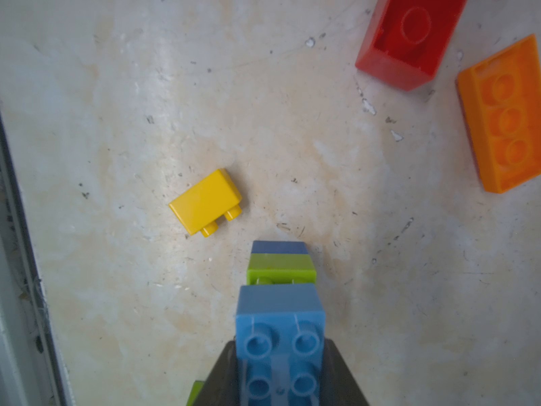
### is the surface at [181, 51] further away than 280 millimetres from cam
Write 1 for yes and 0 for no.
0

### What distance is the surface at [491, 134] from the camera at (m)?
0.116 metres

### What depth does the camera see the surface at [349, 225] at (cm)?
13.4 centimetres

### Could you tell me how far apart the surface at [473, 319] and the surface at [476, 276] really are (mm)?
30 millimetres

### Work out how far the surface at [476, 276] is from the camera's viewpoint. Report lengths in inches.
5.4 inches

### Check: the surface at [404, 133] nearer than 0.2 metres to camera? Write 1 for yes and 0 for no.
1

